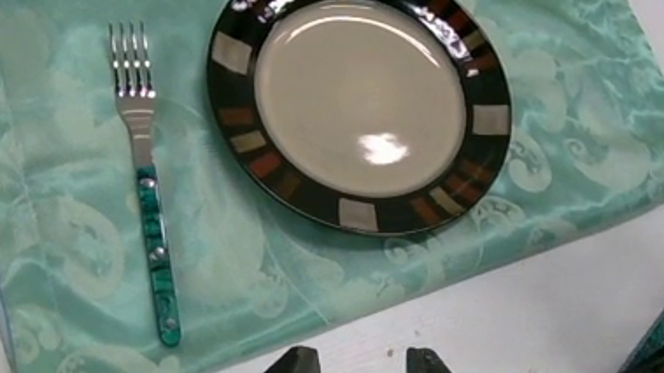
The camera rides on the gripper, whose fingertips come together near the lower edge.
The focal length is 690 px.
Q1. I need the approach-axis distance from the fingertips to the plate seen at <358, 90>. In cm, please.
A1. 34.3 cm

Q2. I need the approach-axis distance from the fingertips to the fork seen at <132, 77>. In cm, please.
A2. 31.0 cm

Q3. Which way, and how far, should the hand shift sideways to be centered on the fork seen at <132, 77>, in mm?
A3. left by 160 mm

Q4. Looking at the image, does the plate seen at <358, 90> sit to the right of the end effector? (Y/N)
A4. N

